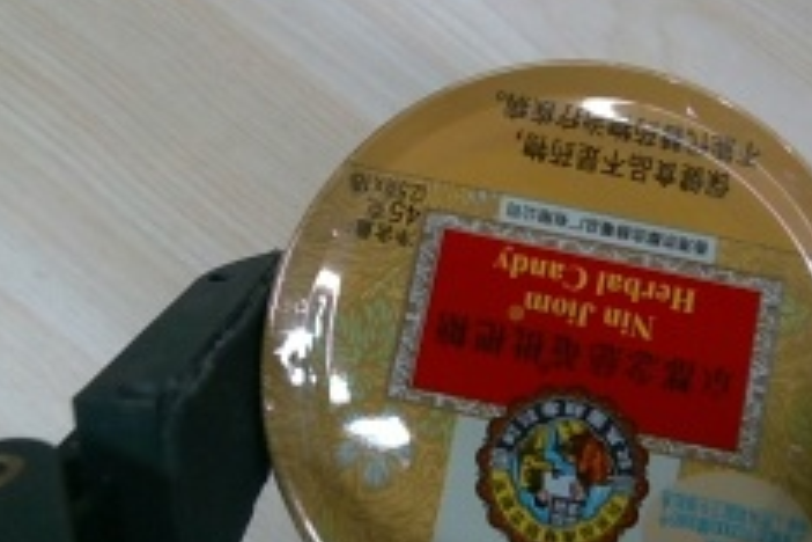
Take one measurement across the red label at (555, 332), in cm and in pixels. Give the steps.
Physical size: about 3.0 cm
Edges: (429, 307), (746, 371)
Size in the image = sqrt((746 - 429)^2 + (371 - 307)^2) = 323 px
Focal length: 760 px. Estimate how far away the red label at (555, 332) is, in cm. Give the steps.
Distance from the camera = focal length * physical size / size in the image = 760 * 3.0 / 323 = 7.1 cm
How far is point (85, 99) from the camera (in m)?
0.173
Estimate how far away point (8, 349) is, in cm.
15.9
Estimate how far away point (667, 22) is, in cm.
19.1
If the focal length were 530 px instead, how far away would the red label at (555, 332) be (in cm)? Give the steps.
Distance from the camera = focal length * physical size / size in the image = 530 * 3.0 / 323 = 4.9 cm
